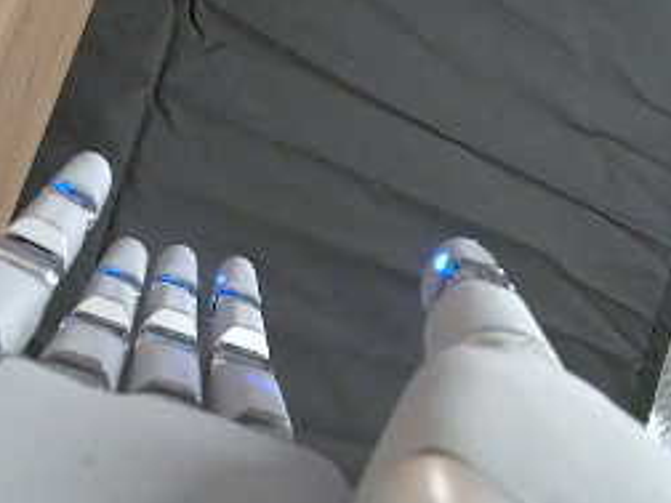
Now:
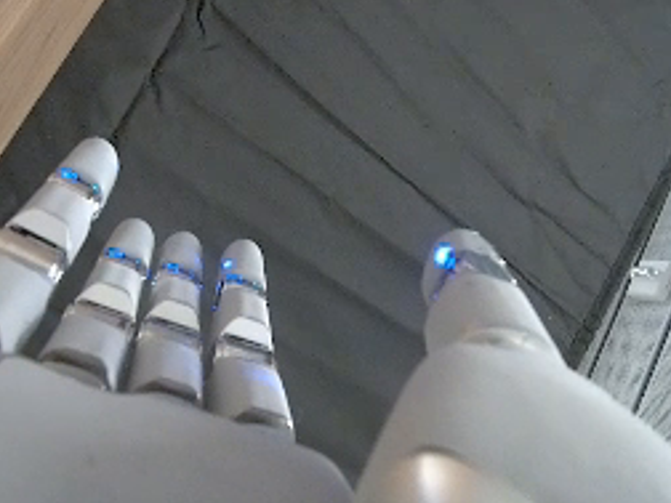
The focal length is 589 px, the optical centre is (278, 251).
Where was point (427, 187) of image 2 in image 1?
[477, 143]
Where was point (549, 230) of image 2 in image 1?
[622, 156]
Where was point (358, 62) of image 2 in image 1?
[374, 24]
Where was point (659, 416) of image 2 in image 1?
out of view
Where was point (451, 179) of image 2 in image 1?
[502, 127]
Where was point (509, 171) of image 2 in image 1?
[565, 102]
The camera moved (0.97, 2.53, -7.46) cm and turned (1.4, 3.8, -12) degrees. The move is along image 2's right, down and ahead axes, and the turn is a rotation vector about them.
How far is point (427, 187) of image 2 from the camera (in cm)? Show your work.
In image 1: (477, 143)
Lens distortion: small, but non-square pixels can throw off triangulation
Estimated depth ≈ 84.6 cm
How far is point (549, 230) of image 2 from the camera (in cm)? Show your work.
In image 1: (622, 156)
Lens distortion: small, but non-square pixels can throw off triangulation
Estimated depth ≈ 91.3 cm
